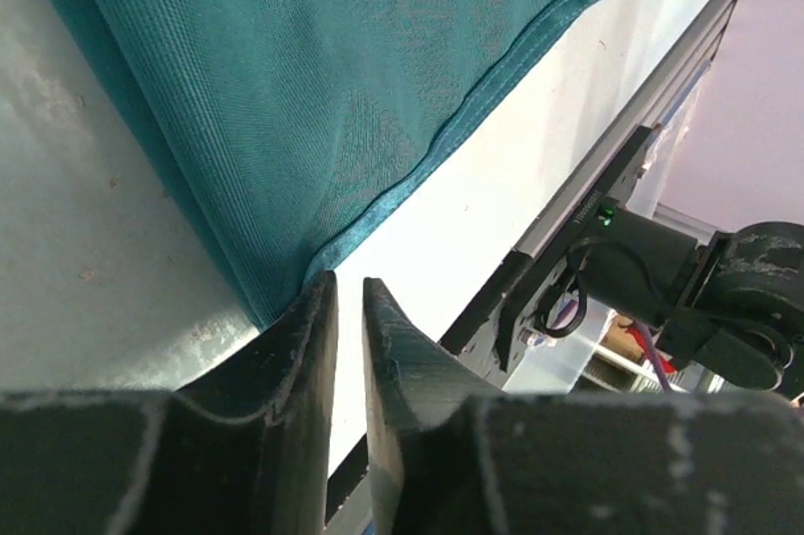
Prompt: Is the fabric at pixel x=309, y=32 on the gripper's line, within 3 centimeters? Yes or no?
Response: No

Prompt: How far must you still advance to be level with the fabric? Roughly is fine.
Response: Around 2 centimeters

